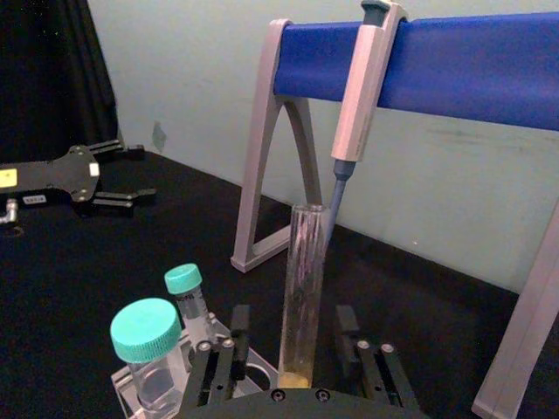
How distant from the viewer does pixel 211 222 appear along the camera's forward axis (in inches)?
20.88

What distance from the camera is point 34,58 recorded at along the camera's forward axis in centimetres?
81.0

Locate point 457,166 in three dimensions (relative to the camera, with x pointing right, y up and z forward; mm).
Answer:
(198, 48, 376)

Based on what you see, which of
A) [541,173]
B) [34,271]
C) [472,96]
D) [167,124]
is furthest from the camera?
[167,124]

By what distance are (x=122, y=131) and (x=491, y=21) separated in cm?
91.4

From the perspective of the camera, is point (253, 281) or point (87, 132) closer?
point (253, 281)

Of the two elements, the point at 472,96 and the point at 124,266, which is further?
the point at 124,266

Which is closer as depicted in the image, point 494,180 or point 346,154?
point 346,154

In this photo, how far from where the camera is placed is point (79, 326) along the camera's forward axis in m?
0.342

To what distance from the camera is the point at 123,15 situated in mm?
728

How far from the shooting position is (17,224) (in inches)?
12.17

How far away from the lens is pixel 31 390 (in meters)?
0.279

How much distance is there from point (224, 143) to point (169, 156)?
222 millimetres

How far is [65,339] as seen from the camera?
0.327m

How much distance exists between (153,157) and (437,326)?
704mm

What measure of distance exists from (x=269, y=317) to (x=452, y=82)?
0.262 metres

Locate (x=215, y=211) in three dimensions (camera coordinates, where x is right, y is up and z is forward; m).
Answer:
(-0.101, -0.003, 0.563)

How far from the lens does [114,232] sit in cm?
50.8

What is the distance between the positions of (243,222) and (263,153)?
0.085 m

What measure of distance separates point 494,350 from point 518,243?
122 mm

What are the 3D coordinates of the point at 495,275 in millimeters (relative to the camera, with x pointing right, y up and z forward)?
(249, -75, 388)

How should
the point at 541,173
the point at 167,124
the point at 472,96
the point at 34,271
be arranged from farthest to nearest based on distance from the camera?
the point at 167,124 > the point at 34,271 > the point at 541,173 > the point at 472,96

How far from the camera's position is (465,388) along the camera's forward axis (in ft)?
0.900
